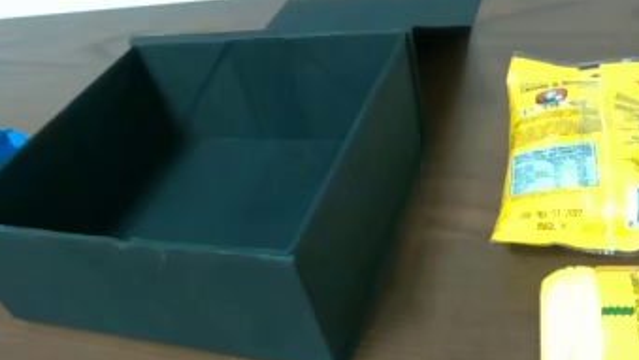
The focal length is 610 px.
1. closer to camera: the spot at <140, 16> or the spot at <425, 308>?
It looks like the spot at <425, 308> is nearer.
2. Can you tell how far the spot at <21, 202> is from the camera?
It's roughly 13.5 inches from the lens.
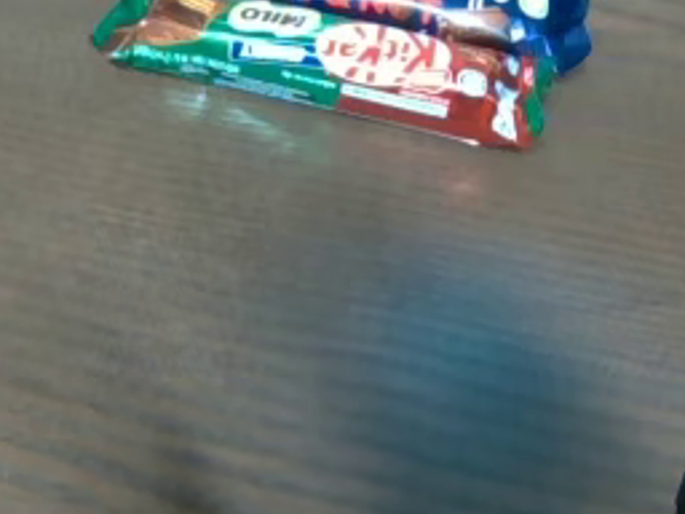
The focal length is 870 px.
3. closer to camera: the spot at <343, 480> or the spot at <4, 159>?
It looks like the spot at <343, 480> is nearer.
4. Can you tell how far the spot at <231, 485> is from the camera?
It's roughly 8.2 inches from the lens.
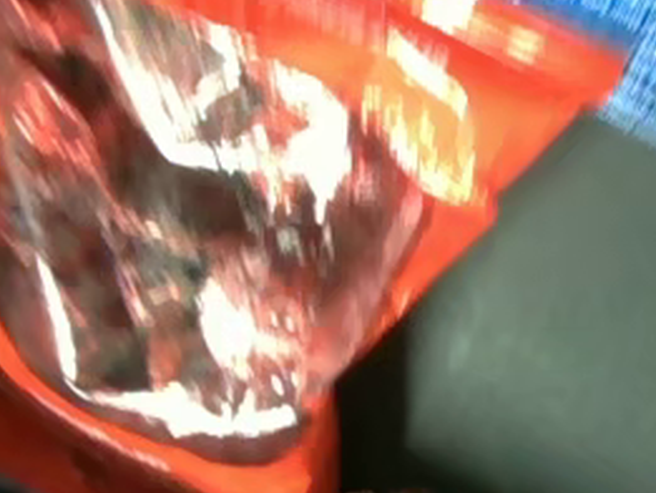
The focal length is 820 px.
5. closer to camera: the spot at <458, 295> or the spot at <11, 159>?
It looks like the spot at <11, 159> is nearer.
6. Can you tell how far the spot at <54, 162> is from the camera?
It's roughly 5.4 inches from the lens.
